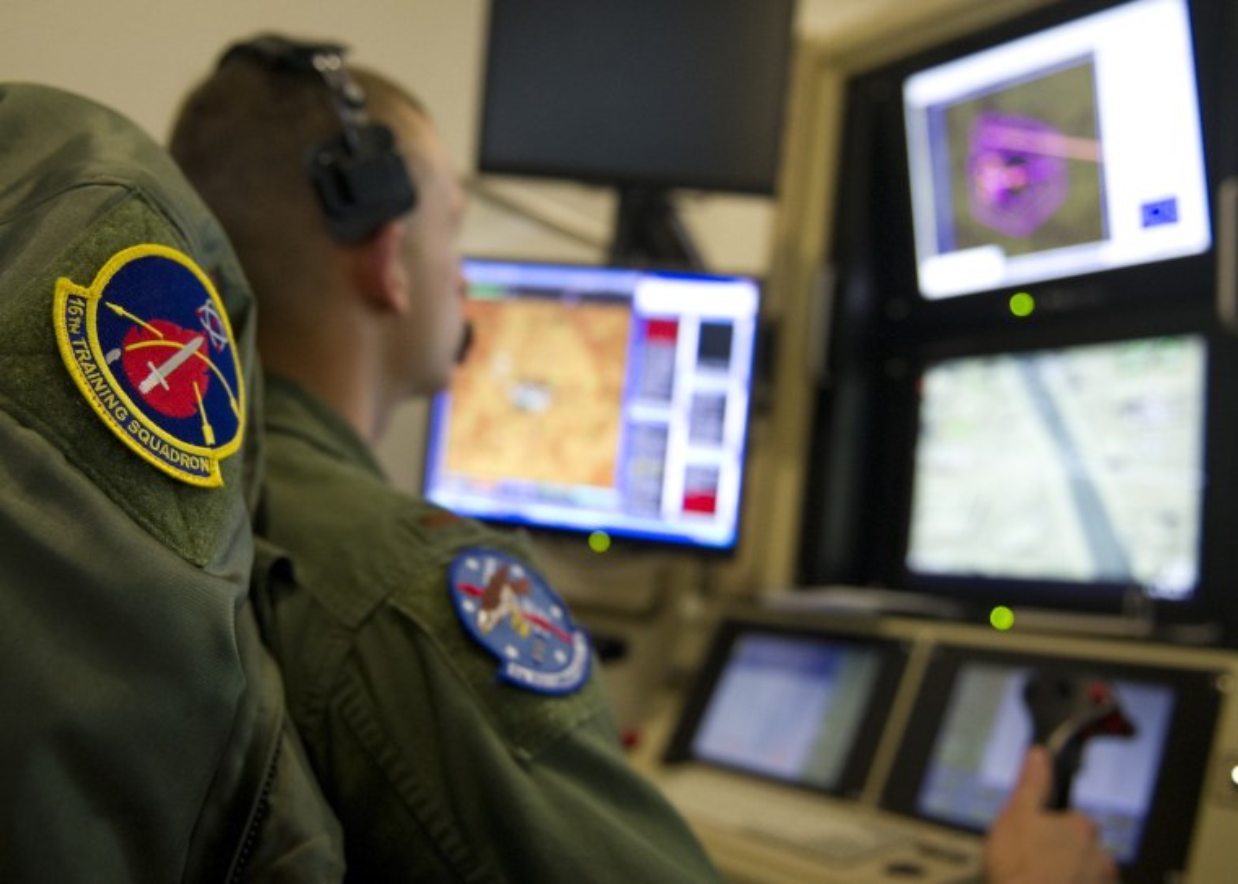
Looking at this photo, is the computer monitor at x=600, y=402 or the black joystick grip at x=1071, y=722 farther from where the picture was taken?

The computer monitor

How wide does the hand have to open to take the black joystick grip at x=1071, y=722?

0.09m

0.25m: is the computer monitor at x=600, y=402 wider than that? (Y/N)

Y

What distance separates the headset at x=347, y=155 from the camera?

1.46m

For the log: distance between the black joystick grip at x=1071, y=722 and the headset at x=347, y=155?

0.76m

